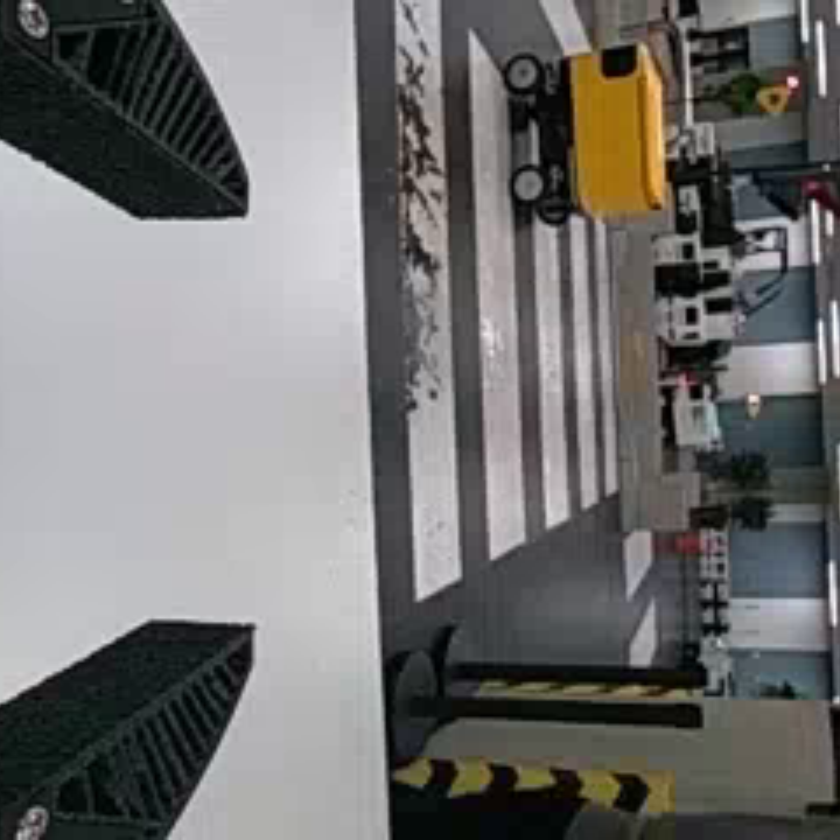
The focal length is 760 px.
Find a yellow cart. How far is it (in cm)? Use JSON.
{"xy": [589, 96], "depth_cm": 354.4}
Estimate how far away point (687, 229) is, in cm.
898.9
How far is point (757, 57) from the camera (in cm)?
1236.1
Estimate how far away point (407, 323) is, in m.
2.463
